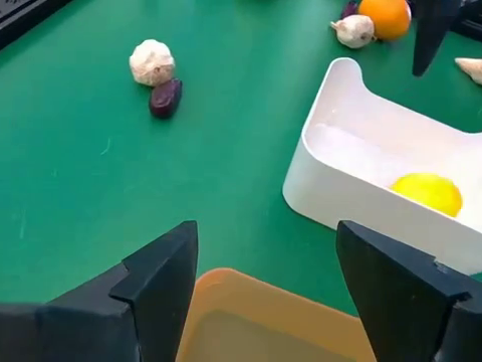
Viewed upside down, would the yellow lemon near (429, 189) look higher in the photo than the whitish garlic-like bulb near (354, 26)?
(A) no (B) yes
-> (B) yes
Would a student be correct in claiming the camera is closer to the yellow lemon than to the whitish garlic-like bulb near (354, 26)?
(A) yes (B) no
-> (A) yes
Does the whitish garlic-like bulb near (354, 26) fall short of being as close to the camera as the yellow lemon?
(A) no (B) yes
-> (B) yes
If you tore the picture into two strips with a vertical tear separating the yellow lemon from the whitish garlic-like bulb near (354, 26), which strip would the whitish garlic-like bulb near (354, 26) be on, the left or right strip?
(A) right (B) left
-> (B) left
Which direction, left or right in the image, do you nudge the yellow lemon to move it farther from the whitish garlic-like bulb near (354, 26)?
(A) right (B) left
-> (A) right
